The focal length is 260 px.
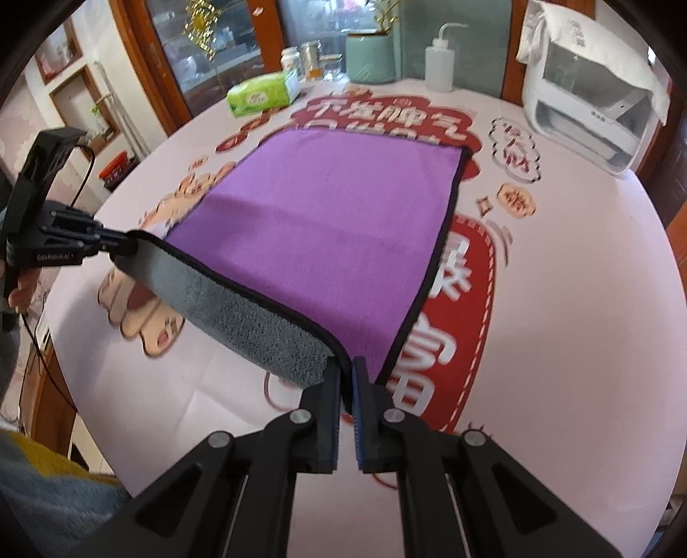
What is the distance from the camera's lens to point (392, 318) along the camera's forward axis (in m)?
0.192

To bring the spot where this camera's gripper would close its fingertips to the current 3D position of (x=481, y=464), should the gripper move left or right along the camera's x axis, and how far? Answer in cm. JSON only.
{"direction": "right", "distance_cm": 3.3}

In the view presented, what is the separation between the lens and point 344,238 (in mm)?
231

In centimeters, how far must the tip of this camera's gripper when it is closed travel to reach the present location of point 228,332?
7.8

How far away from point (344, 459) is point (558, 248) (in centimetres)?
28.4

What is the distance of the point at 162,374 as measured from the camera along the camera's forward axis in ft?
0.628

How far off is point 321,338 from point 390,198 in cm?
17.8

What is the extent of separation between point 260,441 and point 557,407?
0.213 meters

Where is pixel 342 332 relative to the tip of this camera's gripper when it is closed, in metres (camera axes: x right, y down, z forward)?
(-0.003, -0.009, 0.062)

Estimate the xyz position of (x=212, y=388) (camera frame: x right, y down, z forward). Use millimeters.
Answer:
(-107, 75, 183)

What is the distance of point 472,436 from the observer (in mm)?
60

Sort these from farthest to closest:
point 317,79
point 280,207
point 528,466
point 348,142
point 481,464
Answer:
point 317,79, point 348,142, point 280,207, point 528,466, point 481,464

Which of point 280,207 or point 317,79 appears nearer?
point 280,207

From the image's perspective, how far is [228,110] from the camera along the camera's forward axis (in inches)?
18.82

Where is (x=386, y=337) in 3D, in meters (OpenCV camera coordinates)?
(0.030, 0.030, 0.186)

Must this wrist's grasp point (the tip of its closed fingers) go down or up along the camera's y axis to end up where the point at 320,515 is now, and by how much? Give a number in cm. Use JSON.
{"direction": "down", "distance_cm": 11.5}

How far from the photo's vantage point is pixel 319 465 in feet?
0.196

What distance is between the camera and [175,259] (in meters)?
0.180

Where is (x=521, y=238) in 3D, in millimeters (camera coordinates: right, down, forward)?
(179, -58, 218)

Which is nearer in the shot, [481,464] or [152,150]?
[481,464]

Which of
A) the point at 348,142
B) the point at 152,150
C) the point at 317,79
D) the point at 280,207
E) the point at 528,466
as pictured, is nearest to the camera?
the point at 528,466

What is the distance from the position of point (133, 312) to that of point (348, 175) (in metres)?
0.293

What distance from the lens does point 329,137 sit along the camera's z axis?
1.058 feet

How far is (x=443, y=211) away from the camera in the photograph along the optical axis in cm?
23.5

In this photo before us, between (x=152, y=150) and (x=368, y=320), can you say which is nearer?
(x=368, y=320)

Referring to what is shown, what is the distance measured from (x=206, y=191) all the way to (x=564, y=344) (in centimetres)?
44.4

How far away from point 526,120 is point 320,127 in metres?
0.424
